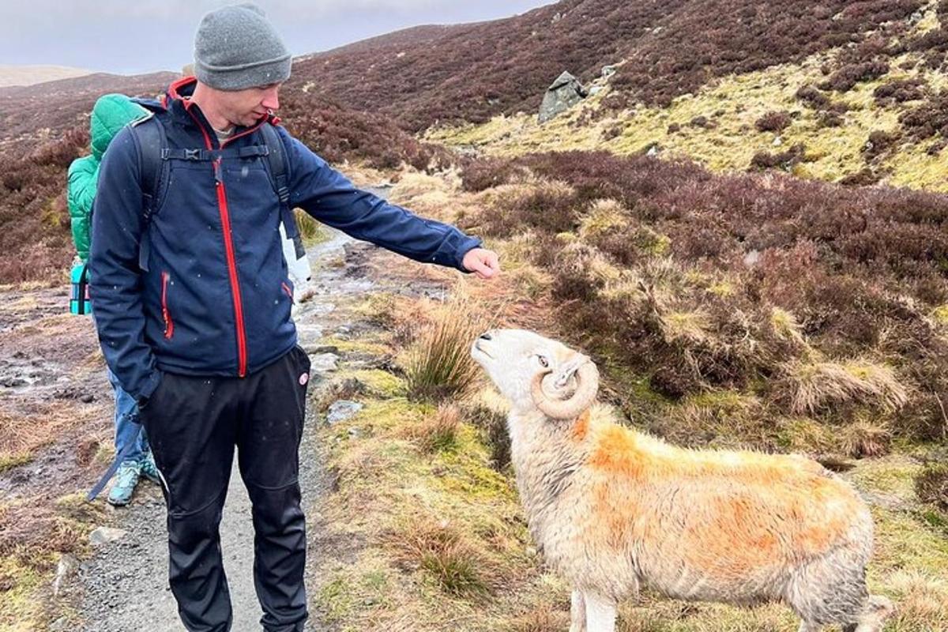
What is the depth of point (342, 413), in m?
5.910
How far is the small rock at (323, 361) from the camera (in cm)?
691.8
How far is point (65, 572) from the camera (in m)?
3.850
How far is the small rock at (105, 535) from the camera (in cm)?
427.0
